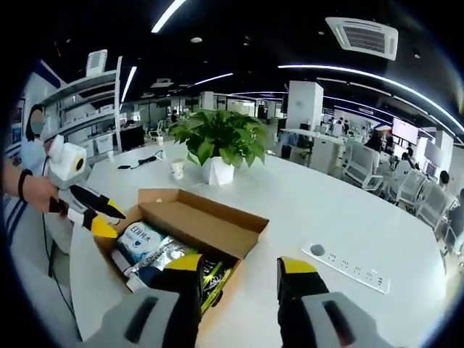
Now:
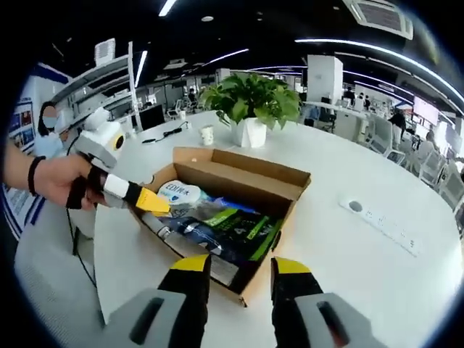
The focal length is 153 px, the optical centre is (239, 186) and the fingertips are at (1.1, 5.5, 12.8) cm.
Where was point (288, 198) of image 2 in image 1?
[235, 256]
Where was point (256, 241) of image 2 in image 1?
[205, 292]
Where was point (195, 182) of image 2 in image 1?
[158, 225]
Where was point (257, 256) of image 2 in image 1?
[203, 308]
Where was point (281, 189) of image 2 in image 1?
[235, 239]
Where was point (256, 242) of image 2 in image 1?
[205, 293]
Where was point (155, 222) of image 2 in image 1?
[122, 260]
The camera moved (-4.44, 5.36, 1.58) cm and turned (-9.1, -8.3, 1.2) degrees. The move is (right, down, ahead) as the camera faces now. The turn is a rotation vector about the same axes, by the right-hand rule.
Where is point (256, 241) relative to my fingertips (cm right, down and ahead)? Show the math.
Match in image 1: (205, 292)
Lens distortion: too large to triangulate
Depth by eye ≈ 16.8 cm
Right of the camera ≈ 1.9 cm
Down from the camera ≈ 6.4 cm
From the fingertips = (right, down, depth) - fingertips = (1.9, 6.4, 16.8) - (1.1, 5.5, 12.8) = (0.8, 0.9, 4.0) cm
If I closed now, would that point be between the fingertips? no
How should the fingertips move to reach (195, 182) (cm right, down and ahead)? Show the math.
Match in image 1: (158, 225)
Lens distortion: too large to triangulate
Depth by eye ≈ 32.1 cm
Right of the camera ≈ -9.6 cm
Down from the camera ≈ -0.8 cm
From the fingertips = (right, down, depth) - fingertips = (-9.6, -0.8, 32.1) - (1.1, 5.5, 12.8) = (-10.7, -6.3, 19.3) cm
If I closed now, would that point be between the fingertips? no
